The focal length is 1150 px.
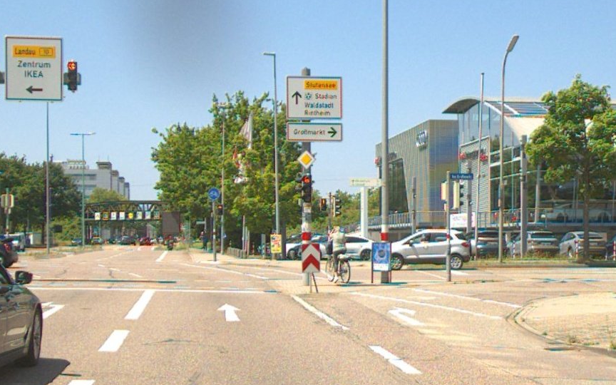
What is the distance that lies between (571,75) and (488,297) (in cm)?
2492

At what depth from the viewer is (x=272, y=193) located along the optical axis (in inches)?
2502

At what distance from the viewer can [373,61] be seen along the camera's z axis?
35.3 metres

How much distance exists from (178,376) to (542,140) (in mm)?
38866

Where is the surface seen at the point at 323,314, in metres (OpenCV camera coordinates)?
(0.30, 2.33, 23.00)

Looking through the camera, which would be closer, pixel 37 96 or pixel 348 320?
pixel 348 320

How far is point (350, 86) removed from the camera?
35.2 m

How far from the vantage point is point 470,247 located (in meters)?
48.1

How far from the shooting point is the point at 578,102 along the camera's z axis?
5040 centimetres

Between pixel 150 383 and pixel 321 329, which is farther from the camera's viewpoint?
pixel 321 329

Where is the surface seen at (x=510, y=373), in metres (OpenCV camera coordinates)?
(2.41, 2.05, 13.49)

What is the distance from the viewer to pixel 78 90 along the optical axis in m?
34.7

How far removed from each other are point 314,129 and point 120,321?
15505mm

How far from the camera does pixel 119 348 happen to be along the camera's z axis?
52.0ft

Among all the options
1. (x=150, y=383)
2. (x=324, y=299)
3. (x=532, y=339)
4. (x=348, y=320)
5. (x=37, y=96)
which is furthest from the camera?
(x=37, y=96)

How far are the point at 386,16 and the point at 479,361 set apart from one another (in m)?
23.8

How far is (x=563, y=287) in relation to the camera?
32.8 m

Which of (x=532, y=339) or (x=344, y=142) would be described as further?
(x=344, y=142)

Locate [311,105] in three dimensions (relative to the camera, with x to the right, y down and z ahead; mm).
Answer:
(138, -2522, 35198)

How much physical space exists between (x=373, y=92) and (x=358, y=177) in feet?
9.98

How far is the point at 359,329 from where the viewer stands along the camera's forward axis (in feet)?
64.5

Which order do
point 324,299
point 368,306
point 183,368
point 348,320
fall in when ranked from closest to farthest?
point 183,368 → point 348,320 → point 368,306 → point 324,299

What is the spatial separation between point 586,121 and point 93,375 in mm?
41814
